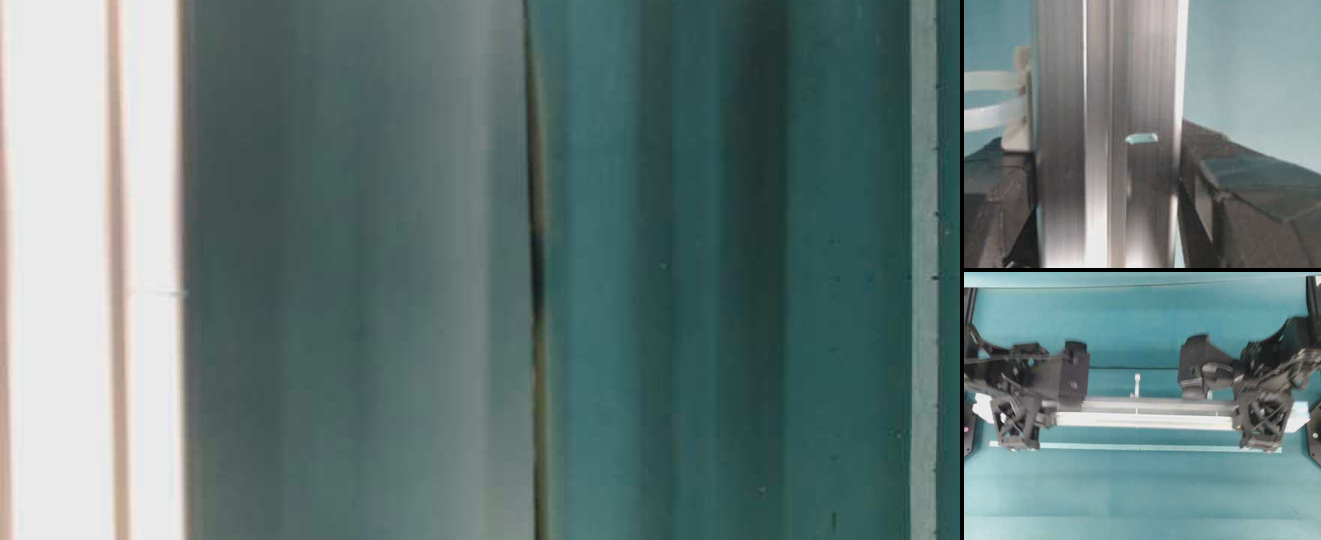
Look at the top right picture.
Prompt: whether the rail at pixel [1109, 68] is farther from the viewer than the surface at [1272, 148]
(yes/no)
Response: No

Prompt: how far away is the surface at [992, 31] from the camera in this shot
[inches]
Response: Approximately 14.3 in

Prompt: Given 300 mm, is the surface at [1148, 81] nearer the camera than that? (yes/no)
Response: Yes

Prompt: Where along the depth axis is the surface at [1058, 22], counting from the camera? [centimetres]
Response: Approximately 11.0 cm

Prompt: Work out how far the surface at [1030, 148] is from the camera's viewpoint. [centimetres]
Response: Approximately 12.2 cm

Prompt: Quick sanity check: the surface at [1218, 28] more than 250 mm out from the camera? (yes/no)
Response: Yes

